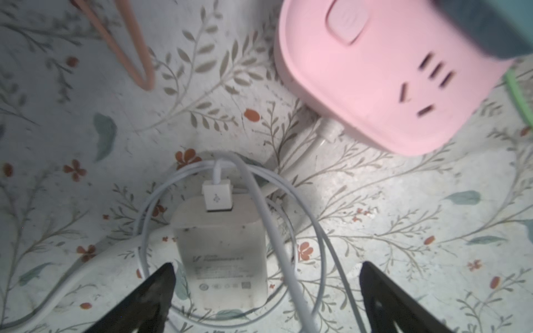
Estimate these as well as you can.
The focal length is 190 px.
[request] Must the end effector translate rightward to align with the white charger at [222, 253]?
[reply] no
